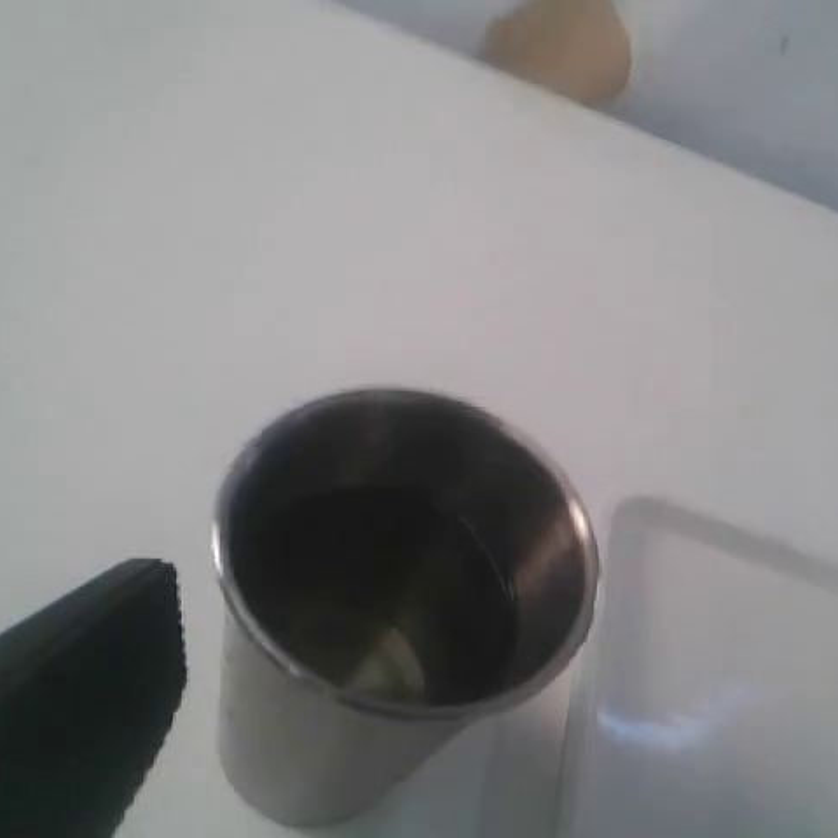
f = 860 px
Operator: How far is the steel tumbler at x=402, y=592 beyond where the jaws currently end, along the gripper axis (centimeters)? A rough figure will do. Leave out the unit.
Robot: 12
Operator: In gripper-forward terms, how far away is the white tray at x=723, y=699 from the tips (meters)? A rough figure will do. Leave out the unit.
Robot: 0.17
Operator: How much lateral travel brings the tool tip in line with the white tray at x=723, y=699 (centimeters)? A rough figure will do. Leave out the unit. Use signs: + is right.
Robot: +8
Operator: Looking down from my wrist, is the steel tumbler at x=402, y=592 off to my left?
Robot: Yep
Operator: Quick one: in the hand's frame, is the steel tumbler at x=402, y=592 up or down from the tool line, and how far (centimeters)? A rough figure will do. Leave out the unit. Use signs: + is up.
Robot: -8
